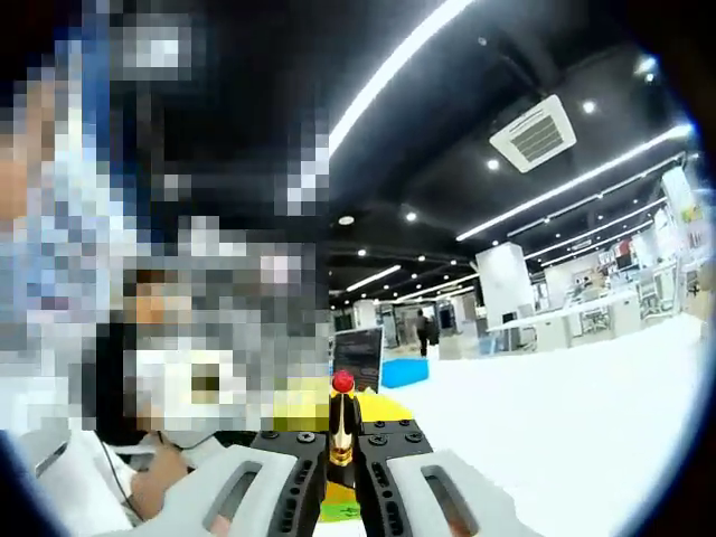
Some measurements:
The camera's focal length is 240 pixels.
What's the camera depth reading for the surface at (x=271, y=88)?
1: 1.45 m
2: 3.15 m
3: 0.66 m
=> 1
